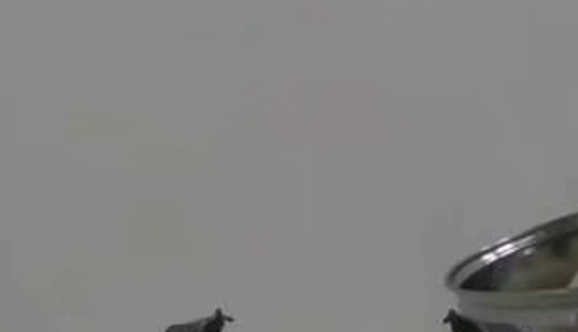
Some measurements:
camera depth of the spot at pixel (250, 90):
64.8 centimetres
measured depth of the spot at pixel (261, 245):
63.3 centimetres
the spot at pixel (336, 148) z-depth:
66.0 centimetres
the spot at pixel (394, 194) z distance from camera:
66.9 centimetres
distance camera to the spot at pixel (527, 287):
44.1 centimetres
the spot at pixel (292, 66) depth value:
66.1 centimetres
